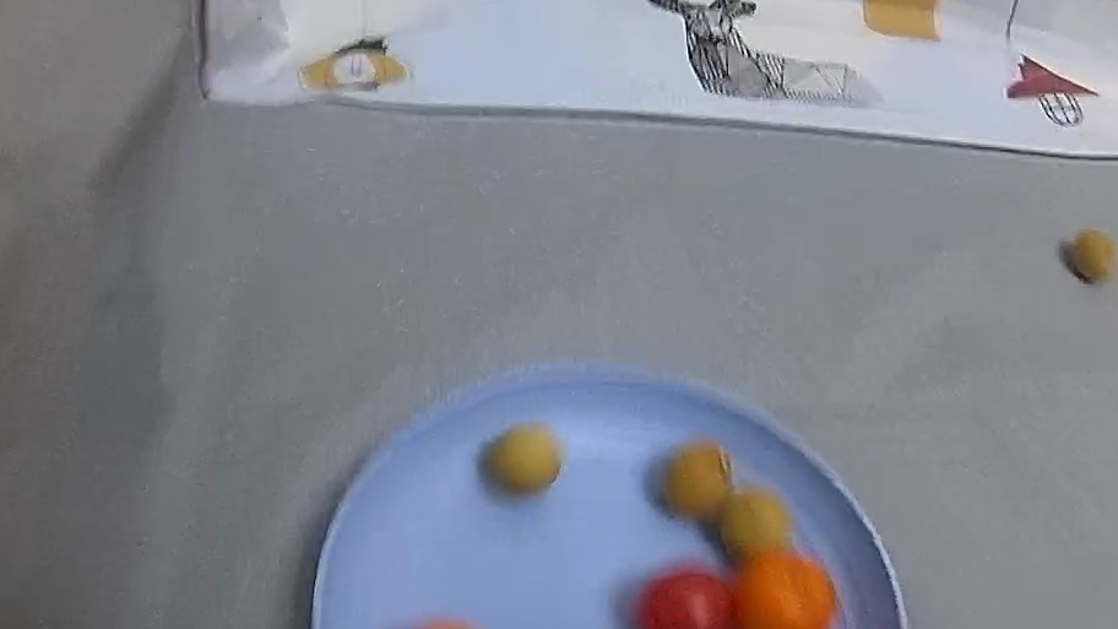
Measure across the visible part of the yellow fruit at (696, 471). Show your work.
Actual size ≈ 2.7 cm
Edge pixels: (696, 443), (696, 519)
Apparent size = 519 − 443 = 76 px
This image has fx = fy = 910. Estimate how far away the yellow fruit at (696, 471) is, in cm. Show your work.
Distance from the camera = focal length × actual size ÷ apparent size = 910 × 2.7 ÷ 76 = 32.3 cm
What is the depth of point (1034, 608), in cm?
30.7
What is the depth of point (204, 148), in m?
0.414
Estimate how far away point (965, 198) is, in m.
0.458
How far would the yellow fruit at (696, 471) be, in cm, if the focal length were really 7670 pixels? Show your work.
Distance from the camera = focal length × actual size ÷ apparent size = 7670 × 2.7 ÷ 76 = 272.5 cm
